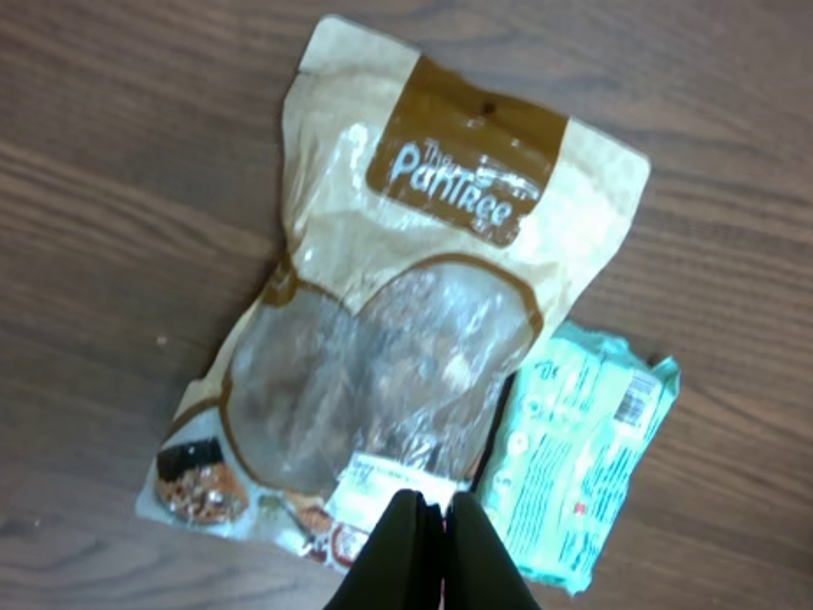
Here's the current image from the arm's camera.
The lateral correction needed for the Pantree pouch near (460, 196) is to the right.
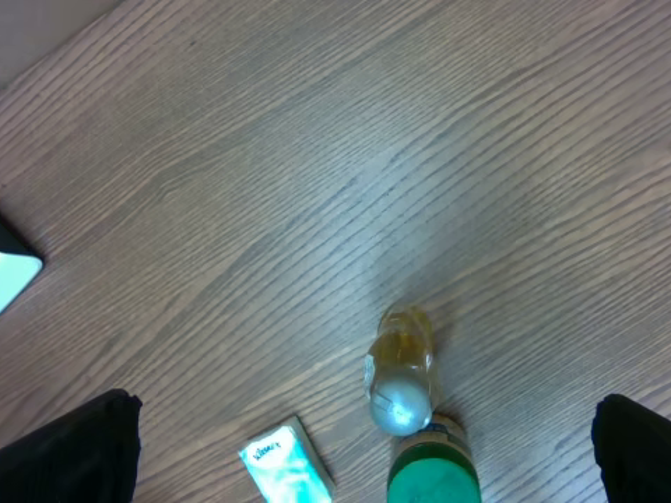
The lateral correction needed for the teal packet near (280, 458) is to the left.
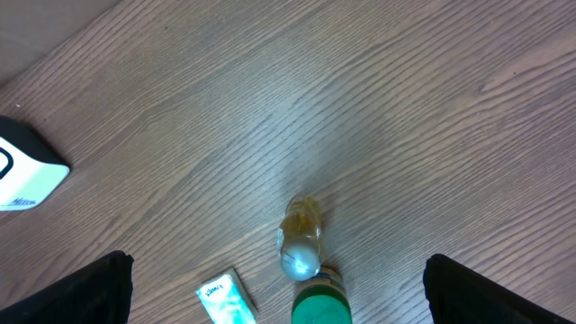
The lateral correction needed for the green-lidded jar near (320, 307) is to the right.
